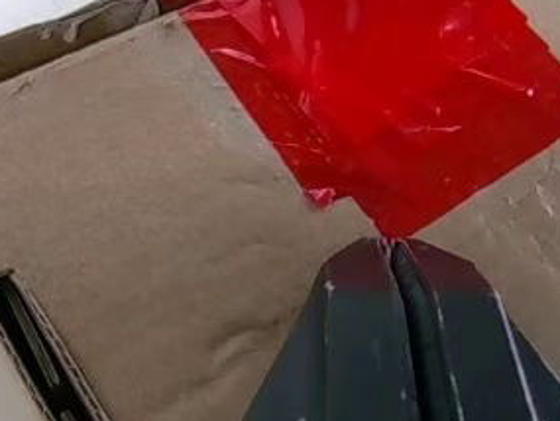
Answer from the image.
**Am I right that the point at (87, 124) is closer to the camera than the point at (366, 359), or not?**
no

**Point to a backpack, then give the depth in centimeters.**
There isn't a backpack in this view.

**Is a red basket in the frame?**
no

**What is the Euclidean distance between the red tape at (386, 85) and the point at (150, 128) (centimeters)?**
3.7 centimeters

